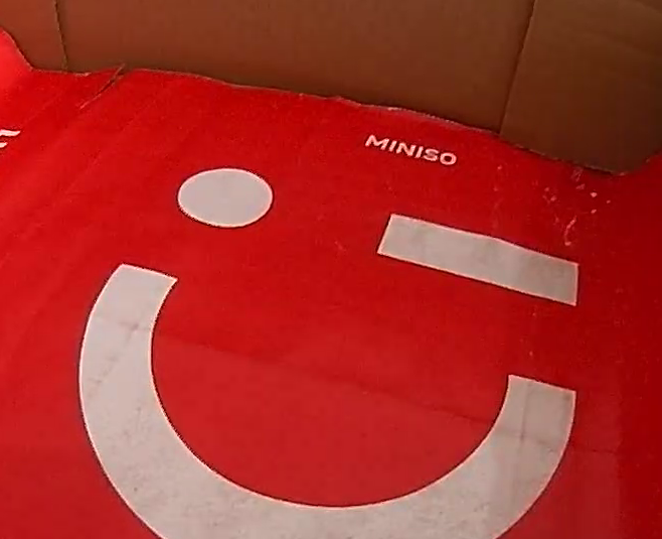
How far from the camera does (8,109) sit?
26.2 centimetres

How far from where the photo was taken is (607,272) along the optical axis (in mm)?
194

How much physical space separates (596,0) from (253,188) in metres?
0.139

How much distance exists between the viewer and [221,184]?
21.5 centimetres

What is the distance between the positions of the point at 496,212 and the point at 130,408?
139 millimetres

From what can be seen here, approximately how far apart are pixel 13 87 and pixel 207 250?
173 mm

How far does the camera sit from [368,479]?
138mm

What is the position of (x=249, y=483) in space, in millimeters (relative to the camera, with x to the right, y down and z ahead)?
(-19, 49, 135)

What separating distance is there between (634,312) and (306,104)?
155mm

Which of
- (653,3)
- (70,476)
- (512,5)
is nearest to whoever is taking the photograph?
(70,476)

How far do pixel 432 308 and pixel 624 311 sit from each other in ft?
0.205

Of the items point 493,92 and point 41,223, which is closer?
point 41,223

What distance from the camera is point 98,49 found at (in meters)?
0.275

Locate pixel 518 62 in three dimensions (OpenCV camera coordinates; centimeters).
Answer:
(6.8, -8.3, 22.1)

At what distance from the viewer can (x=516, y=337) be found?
0.570 ft

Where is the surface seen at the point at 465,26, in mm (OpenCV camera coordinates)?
(48, -95, 220)

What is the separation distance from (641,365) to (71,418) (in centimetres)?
15.7

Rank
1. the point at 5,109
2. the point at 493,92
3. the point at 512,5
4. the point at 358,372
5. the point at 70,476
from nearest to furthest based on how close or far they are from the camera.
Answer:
the point at 70,476, the point at 358,372, the point at 512,5, the point at 493,92, the point at 5,109

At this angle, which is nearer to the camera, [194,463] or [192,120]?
[194,463]

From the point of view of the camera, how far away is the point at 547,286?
0.190 m

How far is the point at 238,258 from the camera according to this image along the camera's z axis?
7.46 inches

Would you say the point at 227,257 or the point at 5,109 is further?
the point at 5,109

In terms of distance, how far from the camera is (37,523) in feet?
0.408
